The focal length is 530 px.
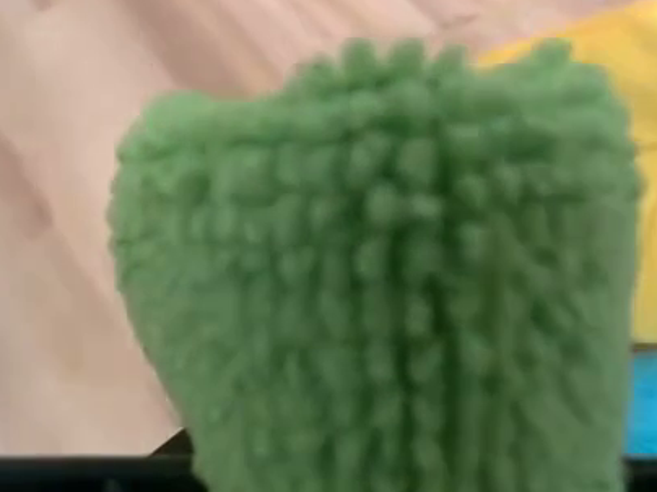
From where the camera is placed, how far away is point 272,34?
0.338 m

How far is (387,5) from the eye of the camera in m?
0.336

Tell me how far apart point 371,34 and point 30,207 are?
240mm

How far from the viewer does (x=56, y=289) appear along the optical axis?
30.5 cm

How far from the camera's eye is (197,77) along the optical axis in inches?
13.18

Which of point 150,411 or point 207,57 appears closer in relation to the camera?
point 150,411

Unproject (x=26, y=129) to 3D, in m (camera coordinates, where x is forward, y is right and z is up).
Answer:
(0.337, -0.199, 0.077)

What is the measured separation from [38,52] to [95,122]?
0.075 metres

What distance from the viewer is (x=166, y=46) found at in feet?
1.126

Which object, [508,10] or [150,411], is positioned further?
[508,10]

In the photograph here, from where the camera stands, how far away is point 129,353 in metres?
0.291

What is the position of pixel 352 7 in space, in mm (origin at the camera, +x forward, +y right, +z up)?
(338, 15, 151)

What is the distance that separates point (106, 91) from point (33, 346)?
0.168 metres

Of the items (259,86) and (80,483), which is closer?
(80,483)

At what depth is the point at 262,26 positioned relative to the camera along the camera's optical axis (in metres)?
0.340

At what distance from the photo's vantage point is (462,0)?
1.091 feet

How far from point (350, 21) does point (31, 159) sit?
22.3 centimetres

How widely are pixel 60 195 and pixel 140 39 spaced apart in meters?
0.117

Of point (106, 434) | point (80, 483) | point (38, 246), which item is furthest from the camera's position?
point (38, 246)

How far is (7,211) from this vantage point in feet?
1.056

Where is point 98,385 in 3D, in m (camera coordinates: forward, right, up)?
(0.287, -0.129, -0.079)

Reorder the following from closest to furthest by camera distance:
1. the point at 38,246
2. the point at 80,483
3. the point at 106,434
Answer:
1. the point at 80,483
2. the point at 106,434
3. the point at 38,246

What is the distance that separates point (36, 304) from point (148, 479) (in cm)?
31.6
